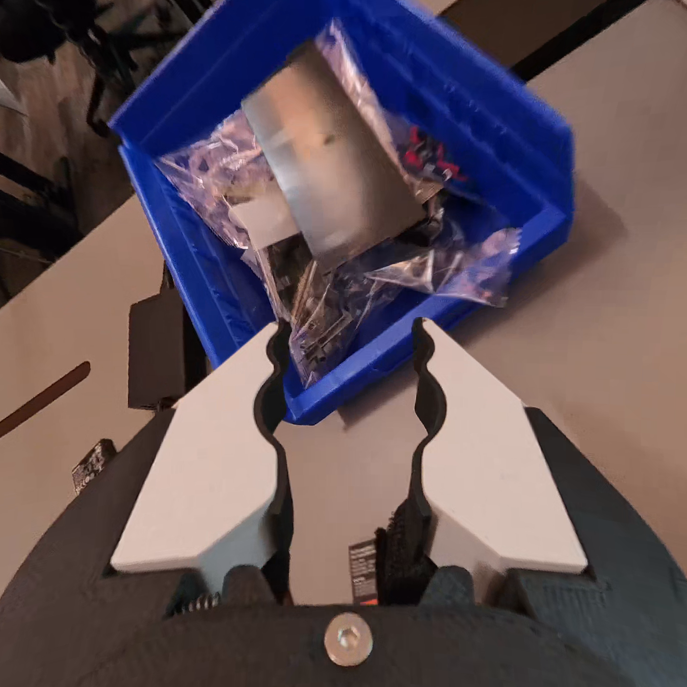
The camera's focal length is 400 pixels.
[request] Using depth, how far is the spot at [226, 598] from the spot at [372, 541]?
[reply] 225 mm
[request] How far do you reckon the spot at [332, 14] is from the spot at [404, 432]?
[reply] 346 mm
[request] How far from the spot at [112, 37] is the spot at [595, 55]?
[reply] 2170 mm
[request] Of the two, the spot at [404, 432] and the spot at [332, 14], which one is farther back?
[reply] the spot at [332, 14]
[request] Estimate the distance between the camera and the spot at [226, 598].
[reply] 55 mm
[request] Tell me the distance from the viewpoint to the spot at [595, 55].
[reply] 289 mm
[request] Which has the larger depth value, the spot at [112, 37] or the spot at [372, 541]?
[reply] the spot at [112, 37]
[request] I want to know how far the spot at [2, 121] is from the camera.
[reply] 2606 mm
